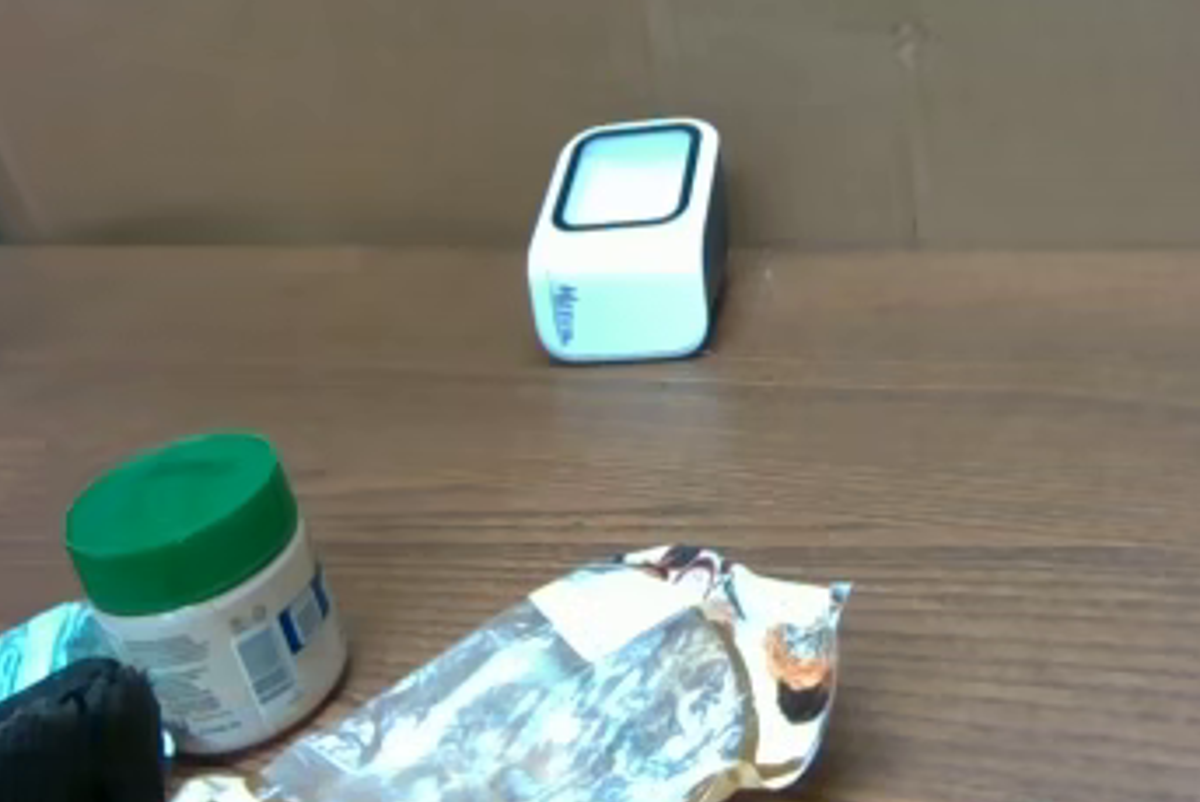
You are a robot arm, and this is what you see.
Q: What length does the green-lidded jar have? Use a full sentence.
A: The span of the green-lidded jar along its longest direction is 9.7 centimetres.
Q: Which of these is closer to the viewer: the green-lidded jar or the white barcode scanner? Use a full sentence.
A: Of the two, the green-lidded jar and the white barcode scanner, the one nearest the camera is the green-lidded jar.
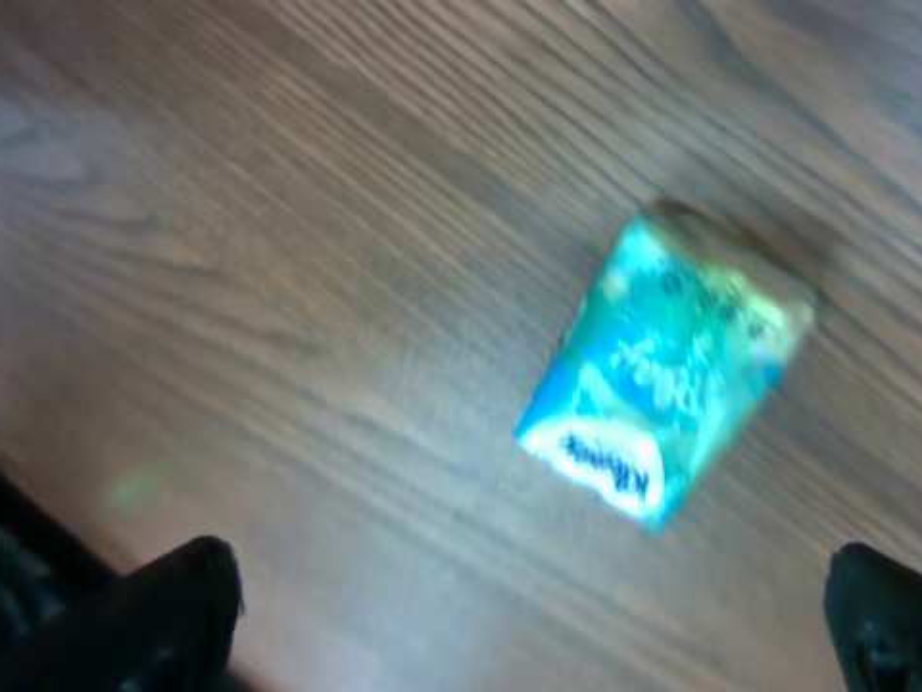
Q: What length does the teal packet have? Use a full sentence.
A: The span of the teal packet along its longest direction is 7.4 centimetres.
